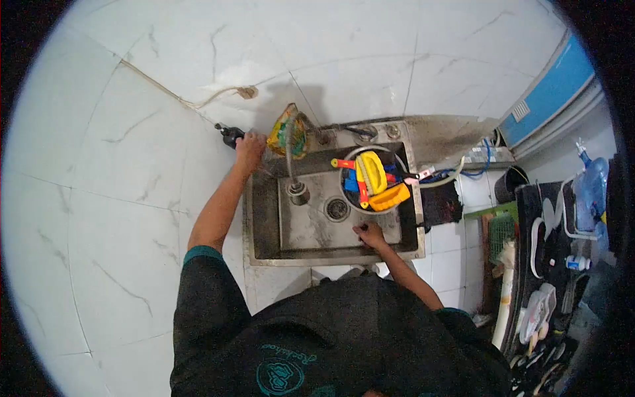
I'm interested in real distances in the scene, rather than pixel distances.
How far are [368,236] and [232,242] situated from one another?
0.446m

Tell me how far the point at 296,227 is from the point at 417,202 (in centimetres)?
53.8

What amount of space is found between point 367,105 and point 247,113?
14.60 inches

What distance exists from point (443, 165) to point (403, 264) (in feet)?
3.011

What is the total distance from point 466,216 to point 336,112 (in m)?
1.171

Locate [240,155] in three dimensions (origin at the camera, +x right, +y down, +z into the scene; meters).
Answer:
(-0.182, -0.127, 0.482)

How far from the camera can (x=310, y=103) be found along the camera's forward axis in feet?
1.766

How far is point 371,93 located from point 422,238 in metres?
0.455

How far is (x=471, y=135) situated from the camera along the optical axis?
0.662 metres

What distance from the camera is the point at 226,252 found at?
62.8 centimetres

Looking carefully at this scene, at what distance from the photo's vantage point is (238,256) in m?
0.670

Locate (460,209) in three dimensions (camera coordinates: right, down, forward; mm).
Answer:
(1011, 26, 1125)

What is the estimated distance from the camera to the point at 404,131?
1.952 ft

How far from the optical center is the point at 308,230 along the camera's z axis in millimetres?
876

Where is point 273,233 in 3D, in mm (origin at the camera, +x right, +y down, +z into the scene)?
(-158, 112, 813)

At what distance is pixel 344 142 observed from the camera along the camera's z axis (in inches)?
25.33

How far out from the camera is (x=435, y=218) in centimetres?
117.1

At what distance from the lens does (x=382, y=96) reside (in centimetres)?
50.3
